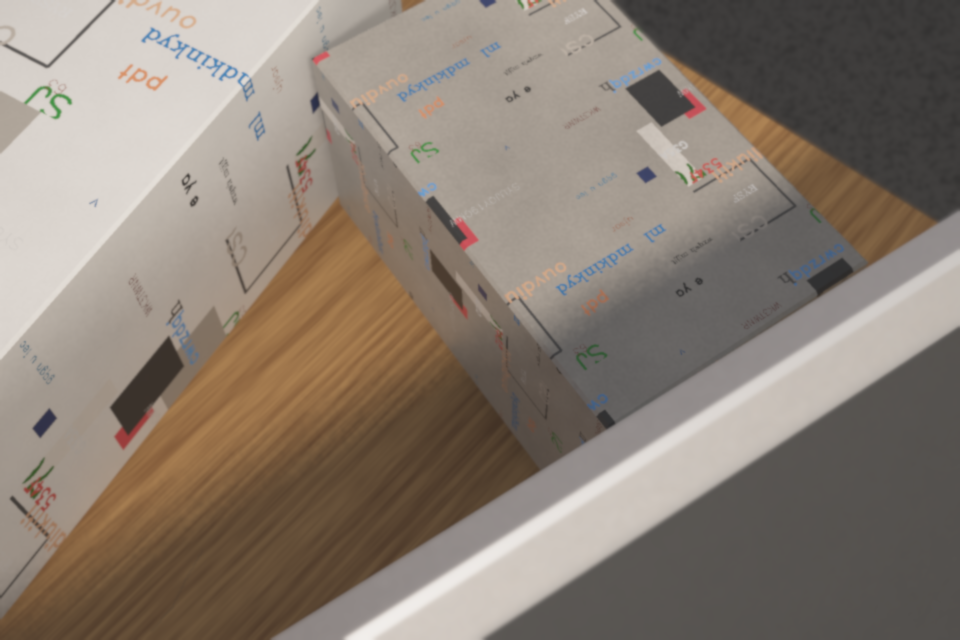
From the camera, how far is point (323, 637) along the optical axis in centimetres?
12.3

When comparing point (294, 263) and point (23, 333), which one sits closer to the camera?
point (23, 333)

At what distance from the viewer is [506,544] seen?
0.126 metres

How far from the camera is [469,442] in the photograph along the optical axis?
32.1 centimetres

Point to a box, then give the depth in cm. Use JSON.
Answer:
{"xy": [564, 207], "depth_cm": 27.9}

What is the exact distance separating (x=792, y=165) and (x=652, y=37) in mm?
919

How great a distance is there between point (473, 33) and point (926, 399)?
186mm

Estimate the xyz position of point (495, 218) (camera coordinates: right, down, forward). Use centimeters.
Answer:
(0.3, -2.3, 27.8)

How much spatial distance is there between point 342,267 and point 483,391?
0.185 ft

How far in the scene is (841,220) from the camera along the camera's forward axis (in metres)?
0.353

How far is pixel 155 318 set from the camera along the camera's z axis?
29.9 cm

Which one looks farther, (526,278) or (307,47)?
(307,47)

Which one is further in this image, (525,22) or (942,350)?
(525,22)

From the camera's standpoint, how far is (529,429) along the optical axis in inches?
12.02

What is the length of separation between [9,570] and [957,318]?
0.231m

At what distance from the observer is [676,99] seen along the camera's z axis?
29.4 cm

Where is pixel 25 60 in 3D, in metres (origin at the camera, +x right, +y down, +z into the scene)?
(-0.106, -0.060, 0.289)

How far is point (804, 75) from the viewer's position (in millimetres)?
1220
